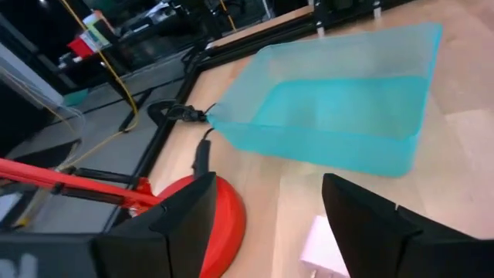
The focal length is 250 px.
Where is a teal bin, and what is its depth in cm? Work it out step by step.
Position in the image: (321, 104)
Endpoints: (243, 70), (425, 102)
Size in the image = sqrt((425 - 243)^2 + (102 - 70)^2) = 185 px
Physical size: about 25.0 cm
Depth = focal length * physical size / size in the image = 250 * 25.0 / 185 = 33.8 cm
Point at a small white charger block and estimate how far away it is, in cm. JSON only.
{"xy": [321, 258], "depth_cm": 20.4}
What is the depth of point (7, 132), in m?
3.37
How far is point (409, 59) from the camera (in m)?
0.32
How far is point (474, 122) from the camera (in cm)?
25.5
